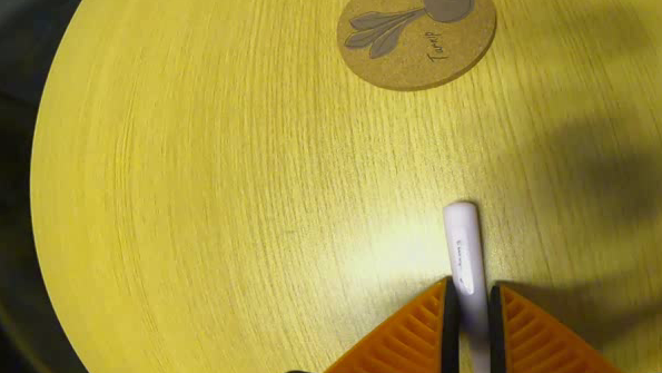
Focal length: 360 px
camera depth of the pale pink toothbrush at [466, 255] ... 13 centimetres
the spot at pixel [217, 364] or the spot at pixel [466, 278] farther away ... the spot at pixel [217, 364]
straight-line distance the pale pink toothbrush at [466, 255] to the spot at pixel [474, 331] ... 4 centimetres
